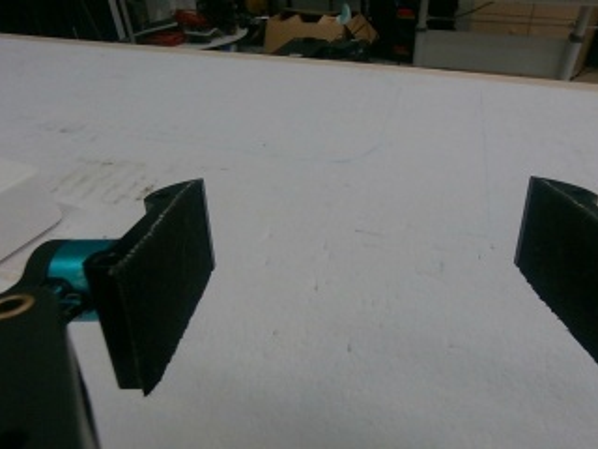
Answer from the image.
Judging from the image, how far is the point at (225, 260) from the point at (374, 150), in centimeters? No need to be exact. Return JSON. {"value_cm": 14}
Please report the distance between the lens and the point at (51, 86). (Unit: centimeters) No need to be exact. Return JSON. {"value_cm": 40}
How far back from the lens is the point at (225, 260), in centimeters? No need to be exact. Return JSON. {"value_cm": 19}
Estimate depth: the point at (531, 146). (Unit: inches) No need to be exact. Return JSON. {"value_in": 11}
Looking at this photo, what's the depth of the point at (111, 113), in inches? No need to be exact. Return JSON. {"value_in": 13}
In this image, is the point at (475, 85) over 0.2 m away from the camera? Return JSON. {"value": true}
